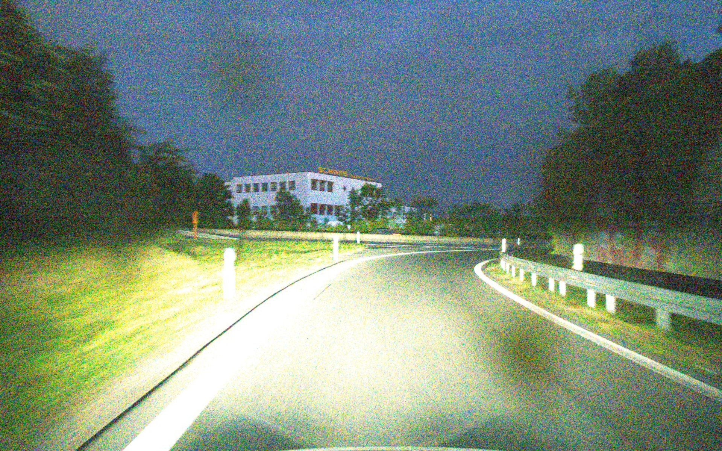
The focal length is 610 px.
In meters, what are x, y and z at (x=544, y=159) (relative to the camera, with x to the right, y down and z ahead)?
(6.51, -2.17, 22.28)

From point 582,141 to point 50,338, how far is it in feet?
49.4

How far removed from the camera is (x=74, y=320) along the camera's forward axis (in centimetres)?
941

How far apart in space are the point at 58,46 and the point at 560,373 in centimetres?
905

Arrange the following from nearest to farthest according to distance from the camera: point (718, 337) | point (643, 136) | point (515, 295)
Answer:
1. point (718, 337)
2. point (643, 136)
3. point (515, 295)

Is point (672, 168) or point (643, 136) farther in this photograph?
point (643, 136)

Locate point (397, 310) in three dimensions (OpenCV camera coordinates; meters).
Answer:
(0.57, 1.59, 11.39)

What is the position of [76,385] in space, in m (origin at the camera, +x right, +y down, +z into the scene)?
(-2.71, 1.45, 5.67)

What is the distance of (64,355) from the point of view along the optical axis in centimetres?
679

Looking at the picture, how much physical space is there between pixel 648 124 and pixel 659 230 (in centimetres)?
225

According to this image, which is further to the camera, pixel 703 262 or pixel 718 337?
pixel 703 262

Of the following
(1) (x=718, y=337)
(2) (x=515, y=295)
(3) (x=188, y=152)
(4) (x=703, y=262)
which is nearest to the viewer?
(1) (x=718, y=337)

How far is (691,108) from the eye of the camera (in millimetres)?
11716

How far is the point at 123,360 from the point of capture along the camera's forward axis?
672cm

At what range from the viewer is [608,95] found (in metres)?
47.4

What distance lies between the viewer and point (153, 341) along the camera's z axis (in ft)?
25.4

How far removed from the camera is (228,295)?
12.1m

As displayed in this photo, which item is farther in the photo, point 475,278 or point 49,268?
point 475,278

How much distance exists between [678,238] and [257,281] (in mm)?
9782

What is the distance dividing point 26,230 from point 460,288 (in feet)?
33.9

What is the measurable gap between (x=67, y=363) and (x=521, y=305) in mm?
9222

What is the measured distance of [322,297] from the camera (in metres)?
12.8

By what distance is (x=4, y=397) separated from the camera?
5.34 m
